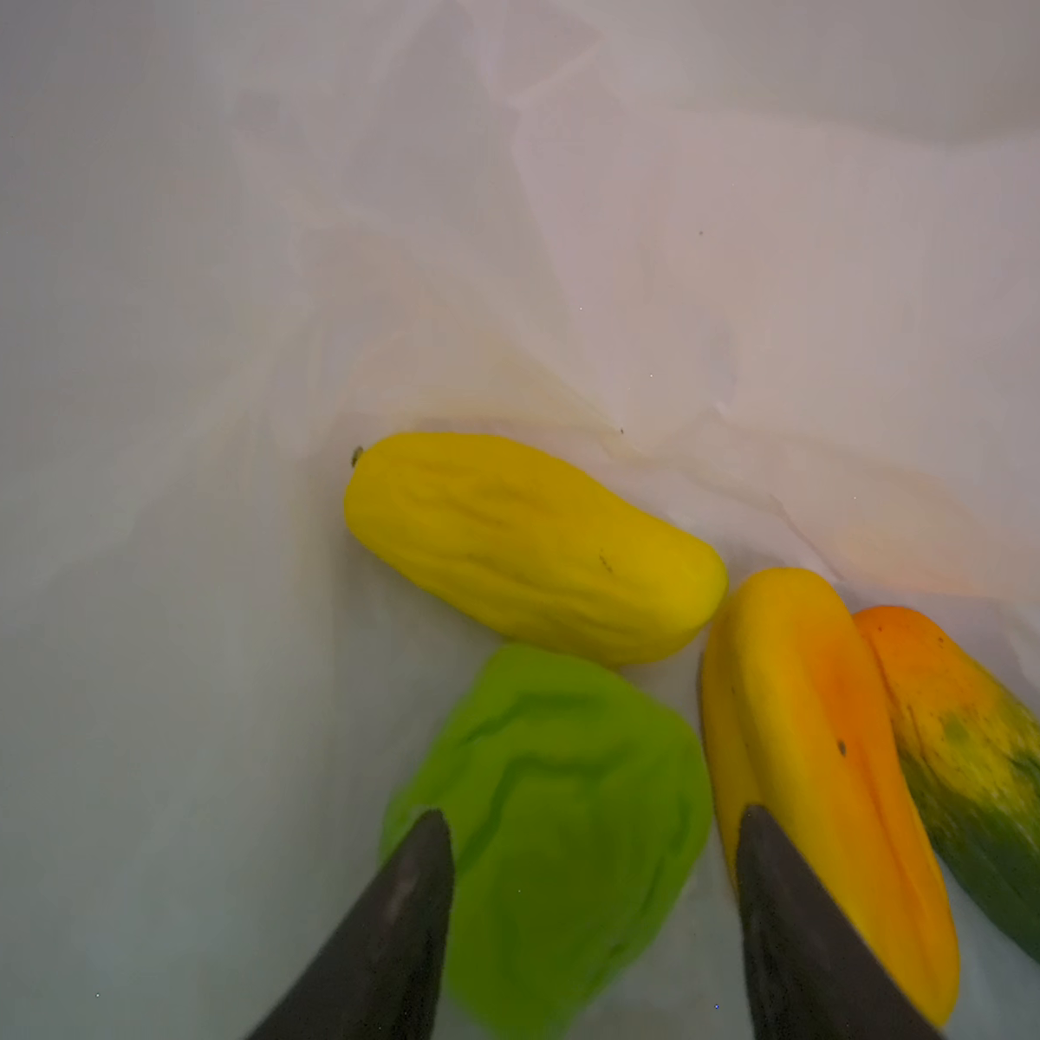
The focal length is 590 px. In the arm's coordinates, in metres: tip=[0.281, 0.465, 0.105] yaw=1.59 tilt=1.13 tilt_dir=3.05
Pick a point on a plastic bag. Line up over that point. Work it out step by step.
Plastic bag: at (113, 361)
Where the gripper would land: (551, 866)
Error right in the picture ≈ -0.164 m
Error up in the picture ≈ 0.159 m
Picture right, in the arm's axes = (cos(yaw), sin(yaw)) = (cos(1.59), sin(1.59)) = (-0.019, 1.000)
Picture up, in the arm's axes = (-sin(yaw), cos(yaw)) = (-1.000, -0.019)
Move = error right × picture right + error up × picture up = -0.164 × (-0.019, 1.000) + 0.159 × (-1.000, -0.019) = (-0.156, -0.167) m
Goal = tip + move = (0.281, 0.465) + (-0.156, -0.167) = (0.125, 0.298) m
Length of the move = √((-0.156)² + (-0.167)²) = 0.229 m
Lined up before the move (within 0.02 m)? 0.229 ≥ 0.02, so no
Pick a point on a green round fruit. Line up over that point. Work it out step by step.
Green round fruit: at (563, 793)
Where the gripper would land: (551, 866)
Error right in the picture ≈ 0.001 m
Error up in the picture ≈ 0.012 m
Picture right, in the arm's axes = (cos(yaw), sin(yaw)) = (cos(1.59), sin(1.59)) = (-0.019, 1.000)
Picture up, in the arm's axes = (-sin(yaw), cos(yaw)) = (-1.000, -0.019)
Move = error right × picture right + error up × picture up = 0.001 × (-0.019, 1.000) + 0.012 × (-1.000, -0.019) = (-0.012, 0.001) m
Goal = tip + move = (0.281, 0.465) + (-0.012, 0.001) = (0.269, 0.466) m
Length of the move = √((-0.012)² + 0.001²) = 0.012 m
Lined up before the move (within 0.02 m)? 0.012 < 0.02, so yes
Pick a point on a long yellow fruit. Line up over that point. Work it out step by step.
Long yellow fruit: at (536, 549)
Where the gripper would land: (551, 866)
Error right in the picture ≈ -0.003 m
Error up in the picture ≈ 0.082 m
Picture right, in the arm's axes = (cos(yaw), sin(yaw)) = (cos(1.59), sin(1.59)) = (-0.019, 1.000)
Picture up, in the arm's axes = (-sin(yaw), cos(yaw)) = (-1.000, -0.019)
Move = error right × picture right + error up × picture up = -0.003 × (-0.019, 1.000) + 0.082 × (-1.000, -0.019) = (-0.082, -0.005) m
Goal = tip + move = (0.281, 0.465) + (-0.082, -0.005) = (0.199, 0.460) m
Length of the move = √((-0.082)² + (-0.005)²) = 0.082 m
Lined up before the move (within 0.02 m)? 0.082 ≥ 0.02, so no
